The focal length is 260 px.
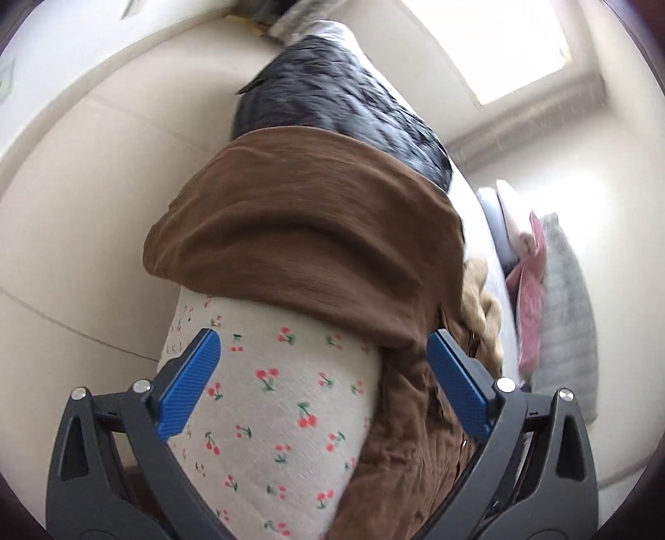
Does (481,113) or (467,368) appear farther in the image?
(481,113)

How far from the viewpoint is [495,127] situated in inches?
69.62

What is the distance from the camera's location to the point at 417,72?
155.3 centimetres

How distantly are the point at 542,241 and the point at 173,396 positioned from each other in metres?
1.915

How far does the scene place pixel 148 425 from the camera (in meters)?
0.047

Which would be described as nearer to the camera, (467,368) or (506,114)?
(467,368)

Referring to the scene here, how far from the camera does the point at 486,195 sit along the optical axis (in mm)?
1560

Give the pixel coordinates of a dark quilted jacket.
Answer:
(344, 104)

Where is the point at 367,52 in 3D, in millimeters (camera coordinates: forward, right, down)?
(1441, 341, -1631)

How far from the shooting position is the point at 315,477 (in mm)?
129

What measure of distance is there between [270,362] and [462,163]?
8.711ft

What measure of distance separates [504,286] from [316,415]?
62.20 inches

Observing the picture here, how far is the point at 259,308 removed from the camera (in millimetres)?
172

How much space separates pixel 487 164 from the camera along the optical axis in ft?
6.944

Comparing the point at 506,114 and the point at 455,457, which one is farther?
the point at 506,114

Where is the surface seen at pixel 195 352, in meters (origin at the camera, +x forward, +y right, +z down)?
(0.090, -0.052, 0.036)

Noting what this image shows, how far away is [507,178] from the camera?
194.3 cm

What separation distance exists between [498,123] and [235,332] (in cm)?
272.8
